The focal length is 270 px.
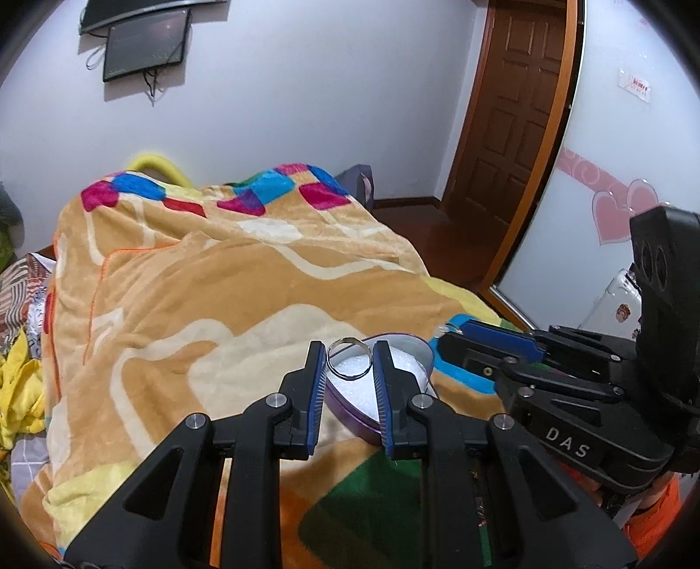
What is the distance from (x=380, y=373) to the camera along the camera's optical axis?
0.319ft

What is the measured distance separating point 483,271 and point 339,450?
1575 mm

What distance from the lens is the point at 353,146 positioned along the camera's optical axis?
1.47 m

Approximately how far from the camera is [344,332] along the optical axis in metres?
0.27

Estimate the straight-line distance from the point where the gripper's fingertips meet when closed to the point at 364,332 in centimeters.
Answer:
14.1

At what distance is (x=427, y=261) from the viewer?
148.3cm

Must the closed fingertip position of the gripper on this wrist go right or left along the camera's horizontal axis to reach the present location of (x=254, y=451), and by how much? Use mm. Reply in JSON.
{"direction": "left", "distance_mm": 24}

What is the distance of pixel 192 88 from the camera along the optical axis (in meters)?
0.81

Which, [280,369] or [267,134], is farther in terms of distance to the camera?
[267,134]

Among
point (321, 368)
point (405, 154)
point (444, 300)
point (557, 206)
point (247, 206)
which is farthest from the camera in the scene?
point (405, 154)

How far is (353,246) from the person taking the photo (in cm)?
54.3

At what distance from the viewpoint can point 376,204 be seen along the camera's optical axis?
1.88m

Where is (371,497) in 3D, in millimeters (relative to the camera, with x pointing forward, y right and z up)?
(144, 15, -151)

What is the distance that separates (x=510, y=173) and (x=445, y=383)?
69.85 inches

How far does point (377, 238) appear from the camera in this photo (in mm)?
581

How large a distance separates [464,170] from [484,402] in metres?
1.99

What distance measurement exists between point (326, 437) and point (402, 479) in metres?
0.07

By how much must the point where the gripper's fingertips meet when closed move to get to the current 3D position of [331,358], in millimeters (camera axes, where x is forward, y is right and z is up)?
(83, -16, -27)

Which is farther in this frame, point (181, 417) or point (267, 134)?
point (267, 134)

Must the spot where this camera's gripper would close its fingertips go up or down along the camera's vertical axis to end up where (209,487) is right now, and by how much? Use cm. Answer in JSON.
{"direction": "down", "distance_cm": 2.0}

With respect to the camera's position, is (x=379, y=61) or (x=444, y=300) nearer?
(x=444, y=300)

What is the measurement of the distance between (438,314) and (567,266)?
961mm

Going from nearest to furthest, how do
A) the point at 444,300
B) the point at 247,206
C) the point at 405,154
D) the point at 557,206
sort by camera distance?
the point at 444,300, the point at 247,206, the point at 557,206, the point at 405,154

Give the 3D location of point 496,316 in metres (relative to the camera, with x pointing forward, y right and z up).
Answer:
(0.327, 0.199, -0.047)

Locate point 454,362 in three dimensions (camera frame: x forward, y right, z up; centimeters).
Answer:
(13.7, 5.7, -4.4)

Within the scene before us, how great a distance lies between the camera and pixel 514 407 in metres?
0.08

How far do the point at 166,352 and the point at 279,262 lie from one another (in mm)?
165
